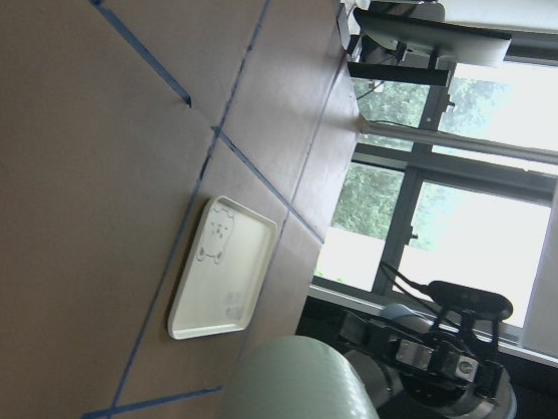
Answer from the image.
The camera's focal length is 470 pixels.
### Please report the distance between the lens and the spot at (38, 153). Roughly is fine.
Looks like 15 inches.

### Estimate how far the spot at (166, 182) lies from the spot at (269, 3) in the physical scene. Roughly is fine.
Looks like 13 inches.

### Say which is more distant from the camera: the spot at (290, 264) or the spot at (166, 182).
The spot at (290, 264) is deeper.

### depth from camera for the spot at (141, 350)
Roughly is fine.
Depth: 24 inches.

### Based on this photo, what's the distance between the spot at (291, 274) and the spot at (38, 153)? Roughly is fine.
Just about 33 inches.

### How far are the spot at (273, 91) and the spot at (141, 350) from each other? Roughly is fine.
Around 19 inches, point to point.

